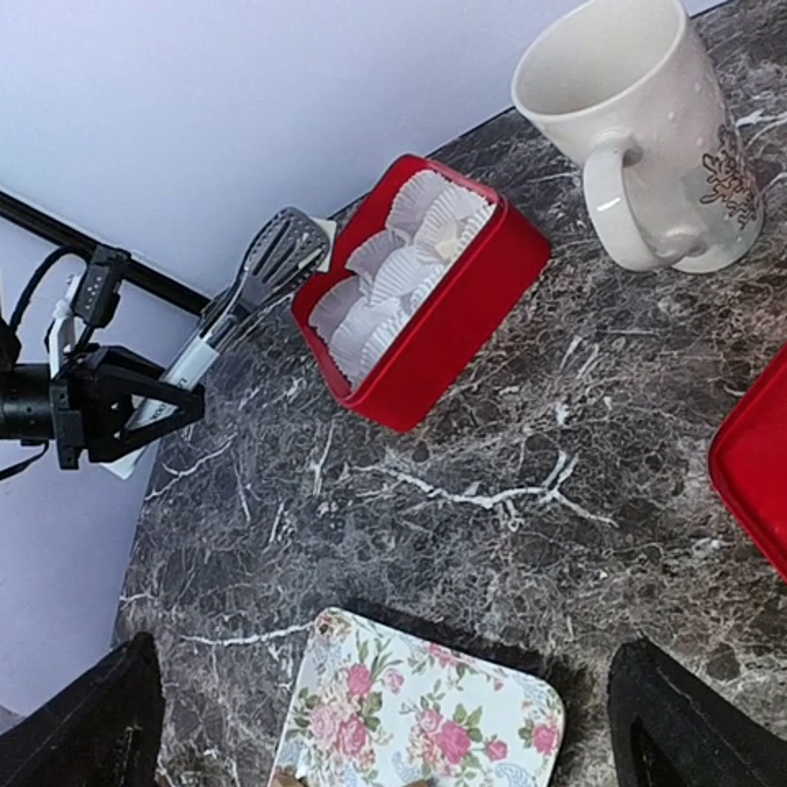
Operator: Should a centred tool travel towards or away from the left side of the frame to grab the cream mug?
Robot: away from
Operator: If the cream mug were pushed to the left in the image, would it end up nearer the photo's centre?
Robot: yes
